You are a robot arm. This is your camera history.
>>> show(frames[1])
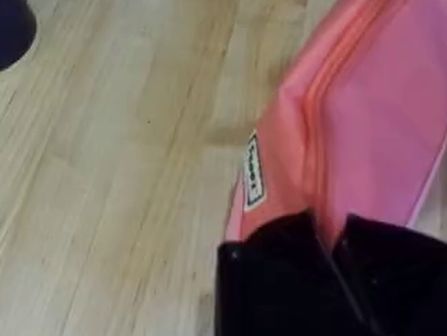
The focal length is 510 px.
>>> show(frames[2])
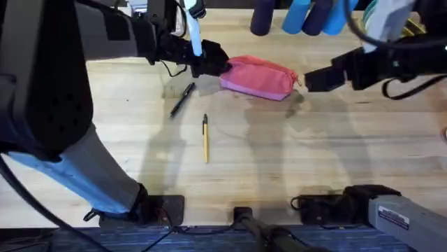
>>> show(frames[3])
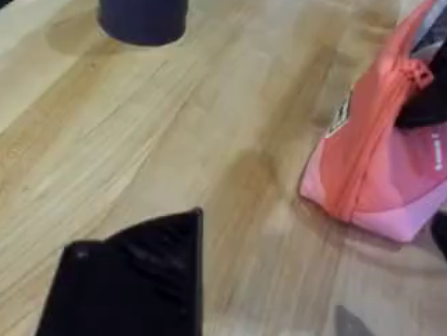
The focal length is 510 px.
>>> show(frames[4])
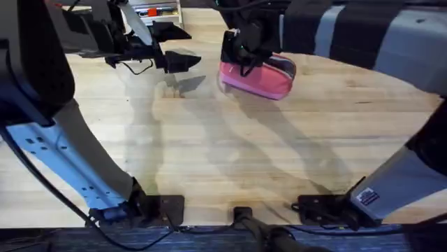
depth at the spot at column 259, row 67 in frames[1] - 32.7 centimeters
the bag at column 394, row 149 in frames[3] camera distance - 28.5 centimeters
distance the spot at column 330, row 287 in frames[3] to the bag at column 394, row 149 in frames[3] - 8.5 centimeters
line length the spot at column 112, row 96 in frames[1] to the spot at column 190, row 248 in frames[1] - 11.1 centimeters
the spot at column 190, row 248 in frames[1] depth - 27.0 centimeters
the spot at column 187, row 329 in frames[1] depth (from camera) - 25.1 centimeters
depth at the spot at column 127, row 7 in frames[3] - 39.9 centimeters
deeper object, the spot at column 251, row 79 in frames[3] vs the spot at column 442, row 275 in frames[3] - the spot at column 251, row 79 in frames[3]
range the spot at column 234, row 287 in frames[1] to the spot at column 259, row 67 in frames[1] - 22.6 centimeters
